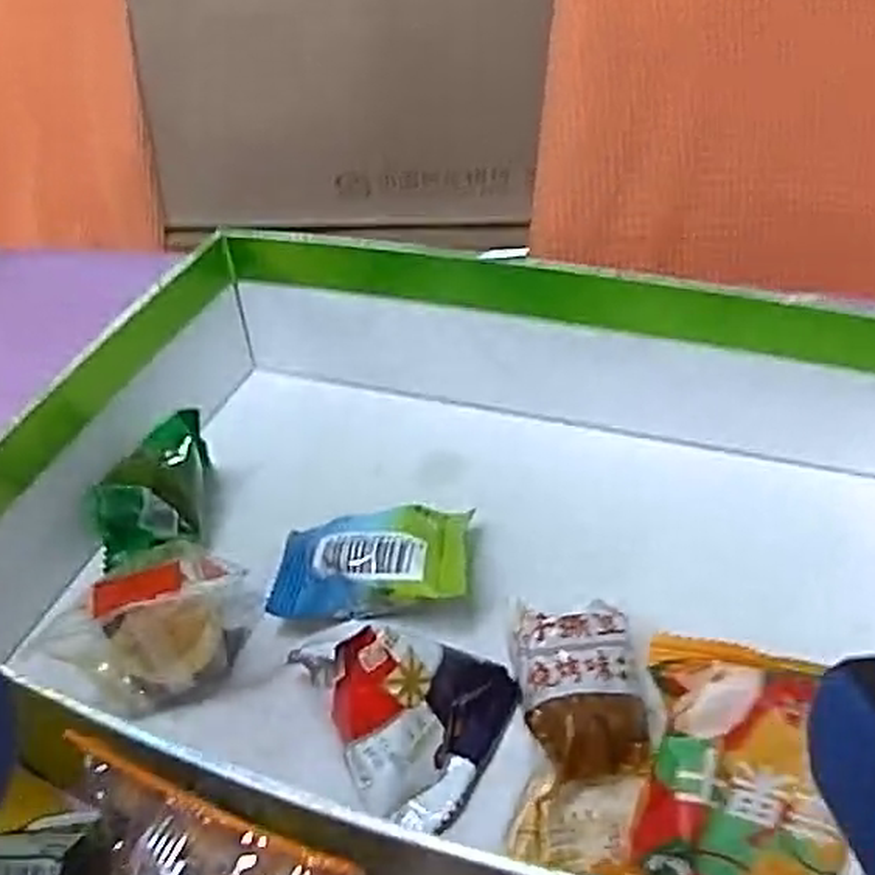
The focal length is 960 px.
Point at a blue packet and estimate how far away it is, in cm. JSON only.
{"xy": [369, 560], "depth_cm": 28.4}
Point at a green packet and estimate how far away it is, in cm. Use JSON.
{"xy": [151, 485], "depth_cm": 31.0}
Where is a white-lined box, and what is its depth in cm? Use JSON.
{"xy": [857, 328], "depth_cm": 28.7}
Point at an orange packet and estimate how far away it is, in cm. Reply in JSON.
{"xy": [740, 787], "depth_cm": 20.5}
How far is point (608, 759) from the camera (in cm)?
23.1
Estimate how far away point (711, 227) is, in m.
0.642
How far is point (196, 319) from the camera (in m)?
0.368
